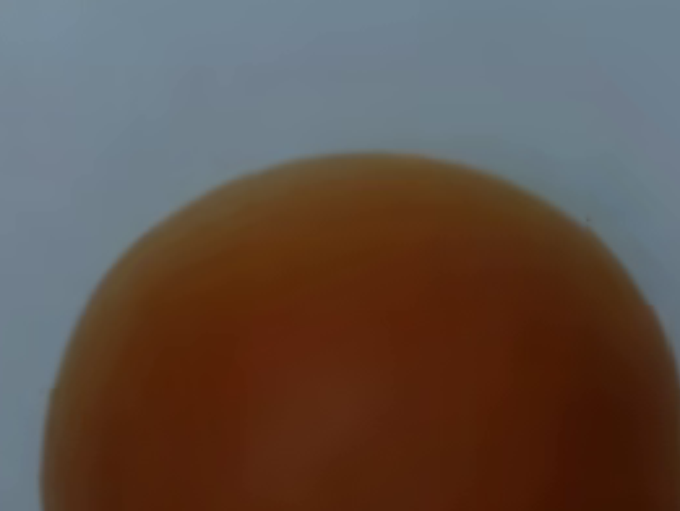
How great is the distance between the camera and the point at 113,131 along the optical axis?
17.7 cm

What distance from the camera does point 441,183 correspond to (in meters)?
0.164

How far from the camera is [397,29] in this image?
17.9cm

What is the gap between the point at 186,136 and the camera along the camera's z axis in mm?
179

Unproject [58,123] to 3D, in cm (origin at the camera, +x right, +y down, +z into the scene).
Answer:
(-3.2, -1.5, 17.6)

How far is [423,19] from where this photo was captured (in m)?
0.179

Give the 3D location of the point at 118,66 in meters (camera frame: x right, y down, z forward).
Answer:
(-0.025, -0.021, 0.176)

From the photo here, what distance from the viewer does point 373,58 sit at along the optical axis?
17.9cm

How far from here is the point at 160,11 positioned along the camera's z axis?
0.574ft

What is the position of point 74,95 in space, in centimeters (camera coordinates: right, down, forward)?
(-3.0, -1.8, 17.6)

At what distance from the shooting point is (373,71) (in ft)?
0.590

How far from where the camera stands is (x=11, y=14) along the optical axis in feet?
0.566
